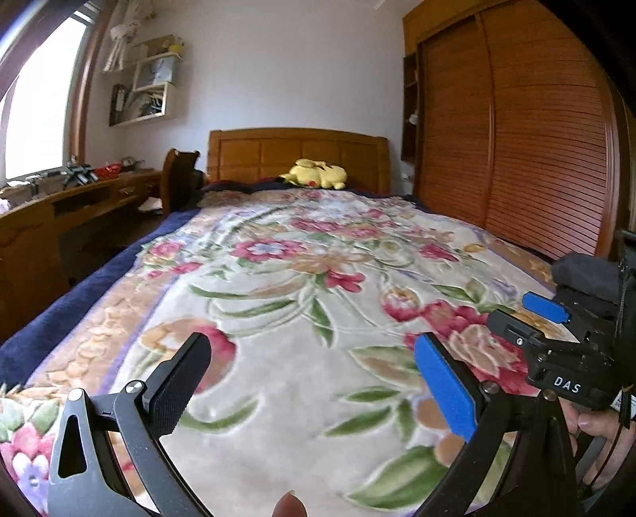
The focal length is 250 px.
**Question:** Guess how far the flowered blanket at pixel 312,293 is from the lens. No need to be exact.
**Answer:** Roughly 46 cm

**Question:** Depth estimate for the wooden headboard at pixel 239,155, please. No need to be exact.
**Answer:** Roughly 161 cm

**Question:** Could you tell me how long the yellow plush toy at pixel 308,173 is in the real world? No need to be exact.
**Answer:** Roughly 38 cm

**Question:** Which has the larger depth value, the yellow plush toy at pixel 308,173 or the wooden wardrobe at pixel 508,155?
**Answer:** The yellow plush toy

